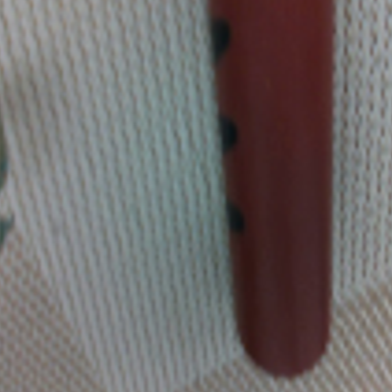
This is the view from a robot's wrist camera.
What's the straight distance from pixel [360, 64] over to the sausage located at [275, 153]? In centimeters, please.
3
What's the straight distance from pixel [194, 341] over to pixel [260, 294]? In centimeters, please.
3
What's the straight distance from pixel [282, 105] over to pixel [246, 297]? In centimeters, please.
3
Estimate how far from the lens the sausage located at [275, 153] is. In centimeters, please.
7
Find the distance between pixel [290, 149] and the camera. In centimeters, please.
7
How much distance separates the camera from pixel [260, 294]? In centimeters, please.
8
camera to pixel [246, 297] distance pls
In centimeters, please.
8
